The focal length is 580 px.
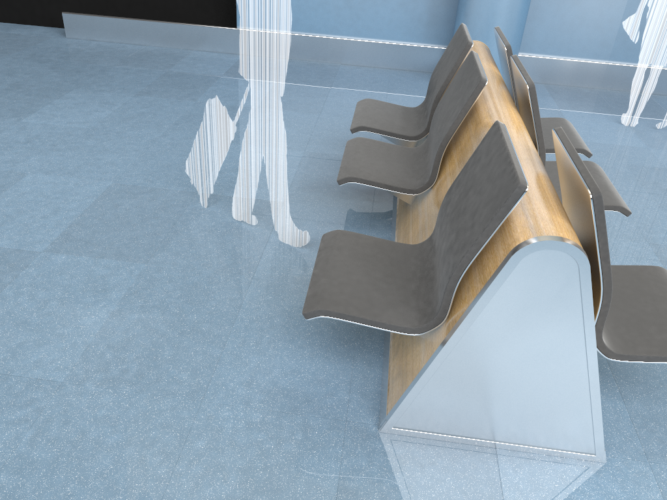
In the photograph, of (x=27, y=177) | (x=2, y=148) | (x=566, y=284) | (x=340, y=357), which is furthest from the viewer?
(x=2, y=148)

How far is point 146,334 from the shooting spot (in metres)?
2.23

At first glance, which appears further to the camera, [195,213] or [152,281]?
[195,213]

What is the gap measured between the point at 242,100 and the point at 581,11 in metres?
4.03

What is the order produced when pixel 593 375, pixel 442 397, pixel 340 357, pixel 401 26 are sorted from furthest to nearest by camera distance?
pixel 401 26, pixel 340 357, pixel 442 397, pixel 593 375

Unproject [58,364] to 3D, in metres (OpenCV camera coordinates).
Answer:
(-0.98, 0.41, 2.06)

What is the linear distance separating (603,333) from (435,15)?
4374 mm

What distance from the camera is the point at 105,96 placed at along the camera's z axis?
449 cm

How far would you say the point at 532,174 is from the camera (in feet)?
5.86

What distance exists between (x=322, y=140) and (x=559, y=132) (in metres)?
2.34

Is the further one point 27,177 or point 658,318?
point 27,177

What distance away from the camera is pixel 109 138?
379cm

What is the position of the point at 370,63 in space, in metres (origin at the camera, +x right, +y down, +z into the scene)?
(0.36, -1.83, 5.68)

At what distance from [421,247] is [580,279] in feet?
2.35

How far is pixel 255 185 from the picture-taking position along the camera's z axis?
9.17ft

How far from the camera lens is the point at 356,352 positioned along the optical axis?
2.21 m

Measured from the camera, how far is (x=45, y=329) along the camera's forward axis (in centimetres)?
221

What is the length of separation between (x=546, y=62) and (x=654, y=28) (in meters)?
1.25

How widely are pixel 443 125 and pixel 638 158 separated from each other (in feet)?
7.54

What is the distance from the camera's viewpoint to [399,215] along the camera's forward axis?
2989 mm

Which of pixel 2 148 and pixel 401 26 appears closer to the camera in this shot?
pixel 2 148

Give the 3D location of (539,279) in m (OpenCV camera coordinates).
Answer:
(0.54, 0.08, 1.52)

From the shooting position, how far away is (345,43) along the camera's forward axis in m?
5.61
